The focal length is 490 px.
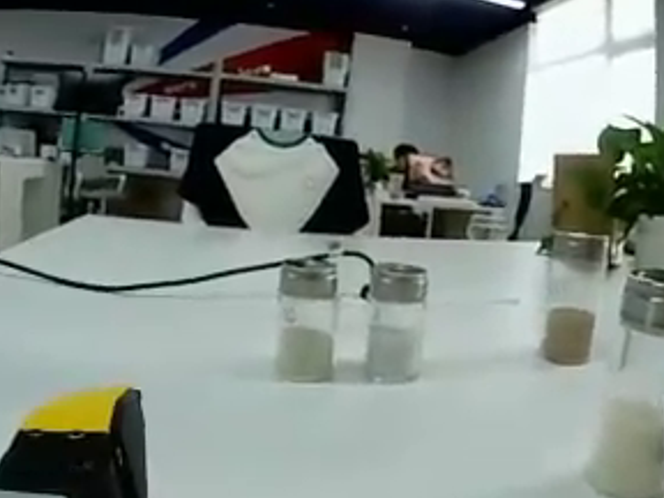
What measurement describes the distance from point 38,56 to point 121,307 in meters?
5.51

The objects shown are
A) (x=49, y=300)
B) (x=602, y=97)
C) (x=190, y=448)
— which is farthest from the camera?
(x=602, y=97)

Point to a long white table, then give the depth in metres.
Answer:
(346, 393), 0.350 metres

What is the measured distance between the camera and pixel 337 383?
1.196ft

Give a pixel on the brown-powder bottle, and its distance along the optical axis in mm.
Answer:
[572,303], 400 mm

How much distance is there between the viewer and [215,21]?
15.917 feet

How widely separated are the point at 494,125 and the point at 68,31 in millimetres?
4808

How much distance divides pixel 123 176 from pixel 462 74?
3.90 m

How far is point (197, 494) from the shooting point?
21.3 cm

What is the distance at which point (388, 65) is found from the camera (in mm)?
5111

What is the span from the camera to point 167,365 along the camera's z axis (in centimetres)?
36.1

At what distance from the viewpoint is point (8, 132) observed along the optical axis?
4.24 m

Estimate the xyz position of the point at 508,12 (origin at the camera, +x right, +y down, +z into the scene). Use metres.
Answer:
(1.661, -2.263, 4.048)

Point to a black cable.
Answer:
(121, 289)

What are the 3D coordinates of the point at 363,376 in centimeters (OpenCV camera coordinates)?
(2.3, 10.3, 38.2)

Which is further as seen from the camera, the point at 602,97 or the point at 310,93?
the point at 310,93

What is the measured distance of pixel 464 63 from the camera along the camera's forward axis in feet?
16.72

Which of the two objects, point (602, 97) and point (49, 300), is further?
point (602, 97)

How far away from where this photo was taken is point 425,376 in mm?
385

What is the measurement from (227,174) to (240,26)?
439.5cm
